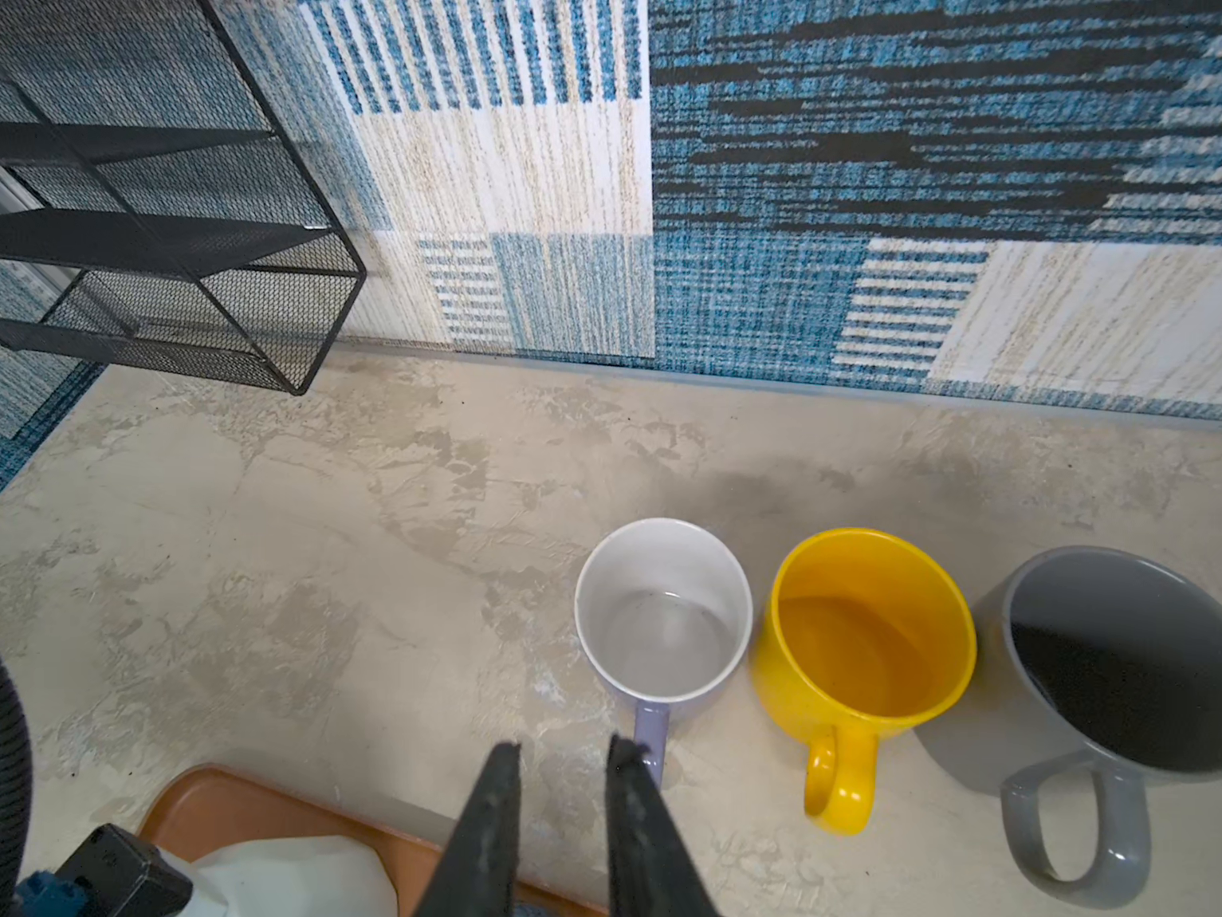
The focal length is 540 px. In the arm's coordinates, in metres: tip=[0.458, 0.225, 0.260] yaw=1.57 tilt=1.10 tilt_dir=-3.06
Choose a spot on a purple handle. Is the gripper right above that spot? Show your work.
Purple handle: at (649, 712)
Where the gripper would land: (635, 852)
Offset right in the picture ≈ 0.015 m
Offset up in the picture ≈ 0.047 m
Picture right, in the arm's axes = (cos(yaw), sin(yaw)) = (cos(1.57), sin(1.57)) = (0.001, 1.000)
Picture up, in the arm's axes = (-sin(yaw), cos(yaw)) = (-1.000, 0.001)
Move = offset right × picture right + offset up × picture up = 0.015 × (0.001, 1.000) + 0.047 × (-1.000, 0.001) = (-0.047, 0.015) m
New position = tip + move = (0.458, 0.225) + (-0.047, 0.015) = (0.411, 0.240) m
Length of the move = √((-0.047)² + 0.015²) = 0.049 m
Lined up (within 0.02 m)? 0.049 ≥ 0.02, so no
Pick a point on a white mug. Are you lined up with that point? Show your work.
White mug: at (660, 600)
Where the gripper would land: (635, 852)
Offset right in the picture ≈ 0.028 m
Offset up in the picture ≈ 0.126 m
Picture right, in the arm's axes = (cos(yaw), sin(yaw)) = (cos(1.57), sin(1.57)) = (0.001, 1.000)
Picture up, in the arm's axes = (-sin(yaw), cos(yaw)) = (-1.000, 0.001)
Move = offset right × picture right + offset up × picture up = 0.028 × (0.001, 1.000) + 0.126 × (-1.000, 0.001) = (-0.126, 0.028) m
New position = tip + move = (0.458, 0.225) + (-0.126, 0.028) = (0.332, 0.253) m
Length of the move = √((-0.126)² + 0.028²) = 0.129 m
Lined up (within 0.02 m)? 0.129 ≥ 0.02, so no
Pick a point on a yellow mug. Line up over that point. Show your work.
Yellow mug: at (867, 643)
Where the gripper would land: (635, 852)
Offset right in the picture ≈ 0.143 m
Offset up in the picture ≈ 0.091 m
Picture right, in the arm's axes = (cos(yaw), sin(yaw)) = (cos(1.57), sin(1.57)) = (0.001, 1.000)
Picture up, in the arm's axes = (-sin(yaw), cos(yaw)) = (-1.000, 0.001)
Move = offset right × picture right + offset up × picture up = 0.143 × (0.001, 1.000) + 0.091 × (-1.000, 0.001) = (-0.091, 0.143) m
New position = tip + move = (0.458, 0.225) + (-0.091, 0.143) = (0.367, 0.368) m
Length of the move = √((-0.091)² + 0.143²) = 0.169 m
Already lined up (within 0.02 m)? 0.169 ≥ 0.02, so no
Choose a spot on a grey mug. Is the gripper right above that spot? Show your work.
Grey mug: at (1122, 686)
Where the gripper would land: (635, 852)
Offset right in the picture ≈ 0.228 m
Offset up in the picture ≈ 0.051 m
Picture right, in the arm's axes = (cos(yaw), sin(yaw)) = (cos(1.57), sin(1.57)) = (0.001, 1.000)
Picture up, in the arm's axes = (-sin(yaw), cos(yaw)) = (-1.000, 0.001)
Move = offset right × picture right + offset up × picture up = 0.228 × (0.001, 1.000) + 0.051 × (-1.000, 0.001) = (-0.051, 0.228) m
New position = tip + move = (0.458, 0.225) + (-0.051, 0.228) = (0.407, 0.453) m
Length of the move = √((-0.051)² + 0.228²) = 0.234 m
Lined up (within 0.02 m)? 0.234 ≥ 0.02, so no
